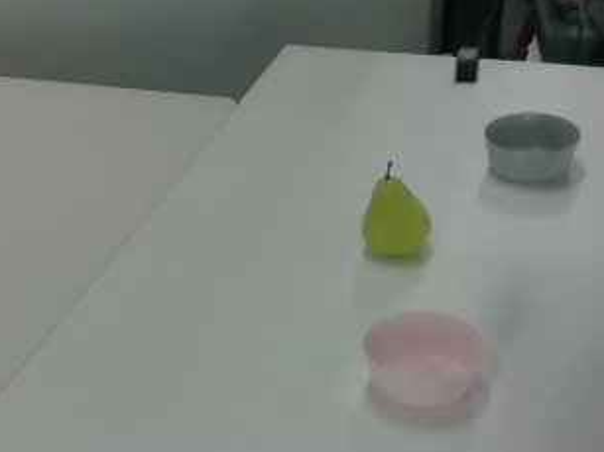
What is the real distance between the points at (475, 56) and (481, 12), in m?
0.051
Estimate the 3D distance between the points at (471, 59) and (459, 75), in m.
0.019
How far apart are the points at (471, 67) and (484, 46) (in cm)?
10.0
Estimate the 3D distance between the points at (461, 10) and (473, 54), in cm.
4.8
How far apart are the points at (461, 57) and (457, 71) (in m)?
0.018
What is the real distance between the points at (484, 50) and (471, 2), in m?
0.137
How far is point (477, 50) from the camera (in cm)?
114.6
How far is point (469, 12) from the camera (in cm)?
110.9
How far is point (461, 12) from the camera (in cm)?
111.1
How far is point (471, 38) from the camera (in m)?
1.120
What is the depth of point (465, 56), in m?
1.147
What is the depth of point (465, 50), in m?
1.141
